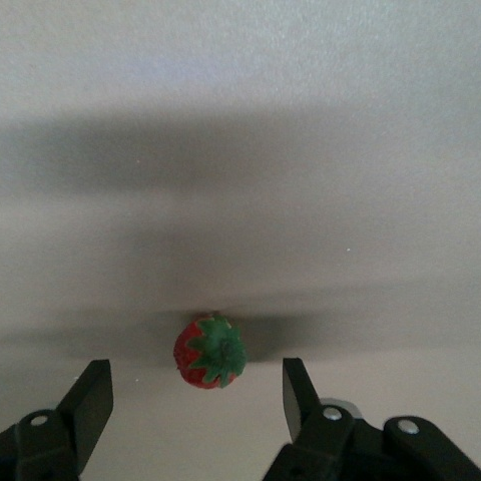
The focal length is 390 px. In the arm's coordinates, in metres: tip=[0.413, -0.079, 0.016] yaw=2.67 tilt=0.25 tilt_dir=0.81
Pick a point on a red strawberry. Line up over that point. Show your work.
Red strawberry: at (208, 353)
Going straight down, the gripper lands at: (198, 383)
Gap right in the image: about 0.005 m
Gap up in the image: about 0.016 m
Image right, in the arm's axes = (cos(yaw), sin(yaw)) = (cos(2.67), sin(2.67)) = (-0.891, 0.454)
Image up, in the arm's axes = (-sin(yaw), cos(yaw)) = (-0.454, -0.891)
Move = gap right * image right + gap up * image up = 0.005 * (-0.891, 0.454) + 0.016 * (-0.454, -0.891) = (-0.012, -0.012) m
Target = tip + move = (0.413, -0.079) + (-0.012, -0.012) = (0.401, -0.091) m
Length of the move = sqrt((-0.012)^2 + (-0.012)^2) = 0.017 m
Lined up to begin with (within 0.02 m)? 0.017 < 0.02, so yes
